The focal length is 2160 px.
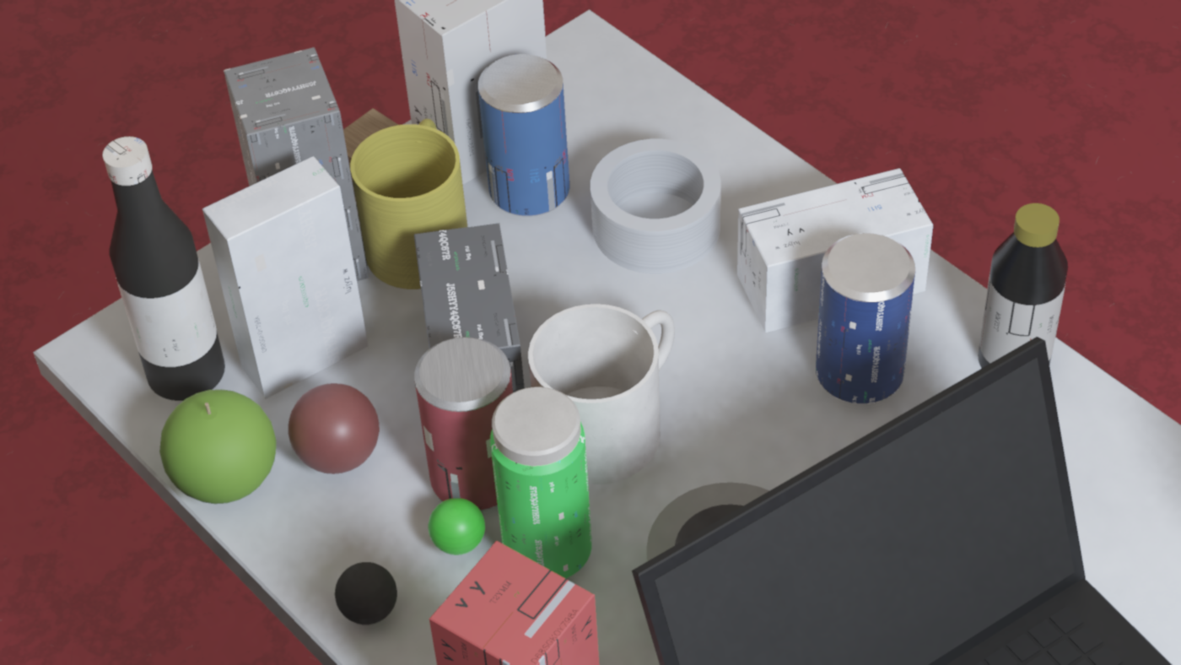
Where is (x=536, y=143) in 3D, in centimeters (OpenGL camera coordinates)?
(-4.2, 14.6, -167.7)

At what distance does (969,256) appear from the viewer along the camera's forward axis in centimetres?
286.4

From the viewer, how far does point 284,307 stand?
5.158 ft

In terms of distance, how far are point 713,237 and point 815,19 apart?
1.556m

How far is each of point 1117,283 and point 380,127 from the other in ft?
4.542

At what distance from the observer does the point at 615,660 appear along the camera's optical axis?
57.55 inches

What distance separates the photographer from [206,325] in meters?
1.591

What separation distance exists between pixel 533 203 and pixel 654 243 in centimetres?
11.5

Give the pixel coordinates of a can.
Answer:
[864,317]

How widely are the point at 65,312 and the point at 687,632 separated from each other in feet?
5.703

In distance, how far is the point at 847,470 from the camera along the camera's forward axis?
4.372 feet

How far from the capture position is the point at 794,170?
176.3 cm

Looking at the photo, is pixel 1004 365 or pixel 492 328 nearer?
pixel 1004 365

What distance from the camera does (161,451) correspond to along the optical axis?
1.532 metres

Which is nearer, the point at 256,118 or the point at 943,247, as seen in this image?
the point at 256,118

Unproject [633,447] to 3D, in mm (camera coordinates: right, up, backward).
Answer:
(31, -82, -1542)

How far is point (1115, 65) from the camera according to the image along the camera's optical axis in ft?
10.167

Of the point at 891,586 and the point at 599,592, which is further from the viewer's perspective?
the point at 599,592
